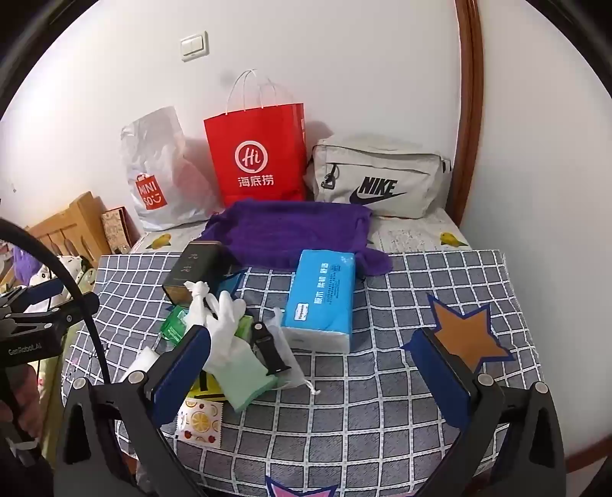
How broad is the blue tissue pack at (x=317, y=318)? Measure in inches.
3.4 inches
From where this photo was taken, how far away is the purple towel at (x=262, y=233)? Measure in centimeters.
52.6 centimeters
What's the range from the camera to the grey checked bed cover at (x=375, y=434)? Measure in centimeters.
20.5 centimeters
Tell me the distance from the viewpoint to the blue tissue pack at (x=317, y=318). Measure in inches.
11.3 inches
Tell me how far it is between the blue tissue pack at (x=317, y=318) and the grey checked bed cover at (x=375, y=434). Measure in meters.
0.161 meters
